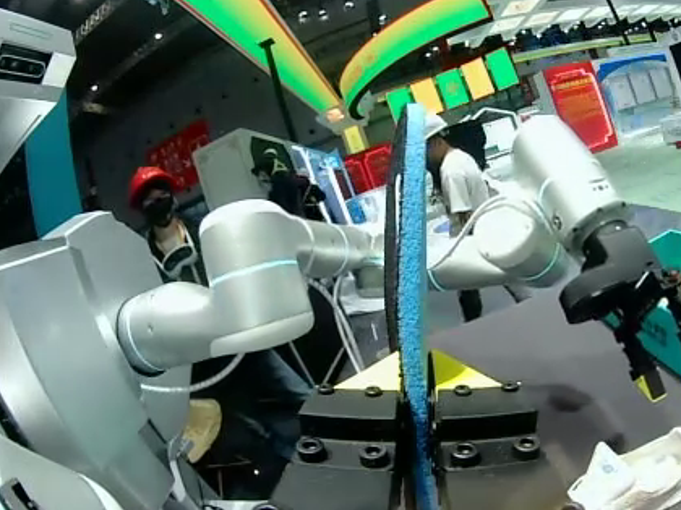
The estimated depth of point (412,36) from the camera is 20.4 feet.
Seen from the camera, point (148,75) lies further off than point (547,154) by about 18.9 feet.
The depth of point (250,454) exceeds that of point (216,486) by 1.2 feet.
Point (616,2) sits deeper in the scene than point (224,318), by 13.6 feet.
The distance from point (224,318) to point (412,36) is 25.2 feet.
